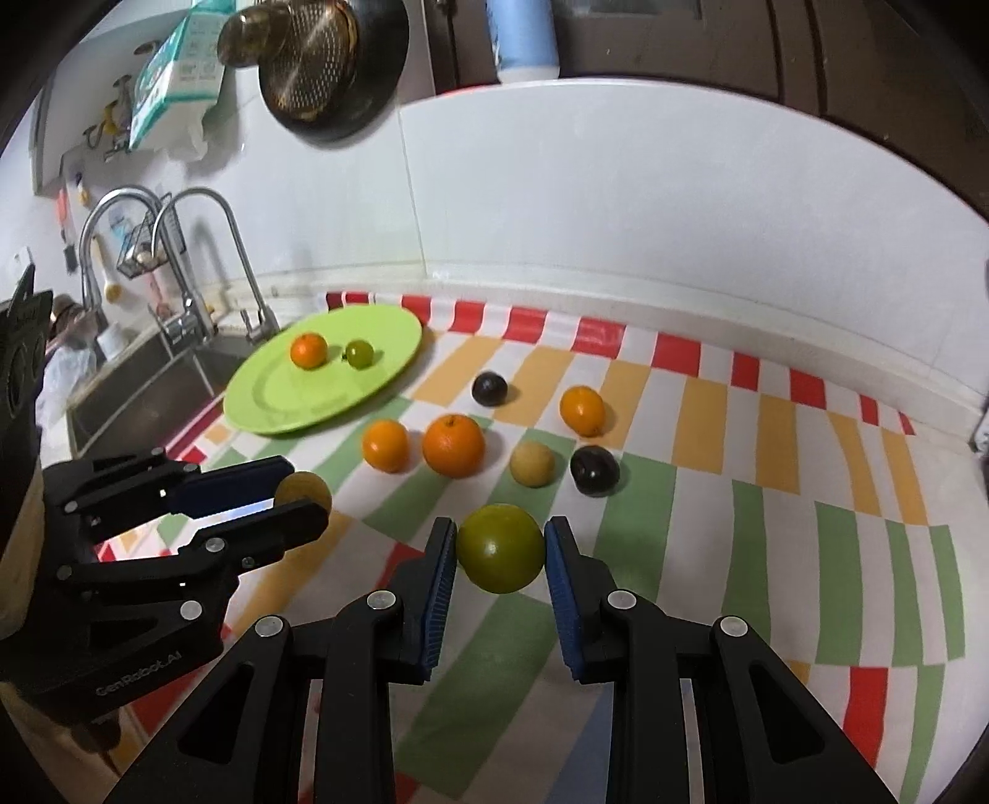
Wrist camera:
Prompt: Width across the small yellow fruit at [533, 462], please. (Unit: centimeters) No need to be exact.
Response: around 3 centimeters

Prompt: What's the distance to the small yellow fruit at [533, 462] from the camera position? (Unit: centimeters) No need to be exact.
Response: around 22 centimeters

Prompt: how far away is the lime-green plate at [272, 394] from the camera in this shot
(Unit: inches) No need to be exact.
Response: around 13 inches

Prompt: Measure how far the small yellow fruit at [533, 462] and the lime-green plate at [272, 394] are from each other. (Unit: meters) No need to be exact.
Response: around 0.28 meters

